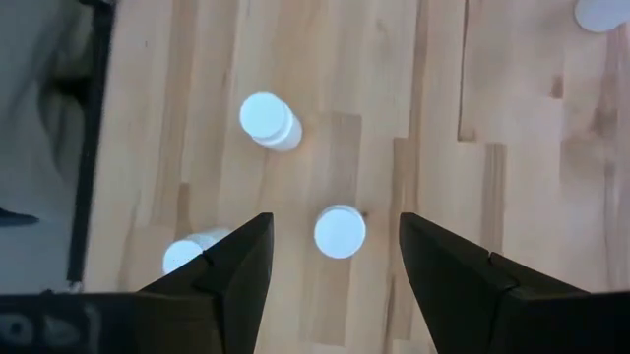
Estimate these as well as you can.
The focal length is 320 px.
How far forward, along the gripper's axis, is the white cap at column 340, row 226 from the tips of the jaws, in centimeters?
~11.0cm

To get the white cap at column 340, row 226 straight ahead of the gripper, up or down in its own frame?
Down

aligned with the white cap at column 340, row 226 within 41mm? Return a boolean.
False

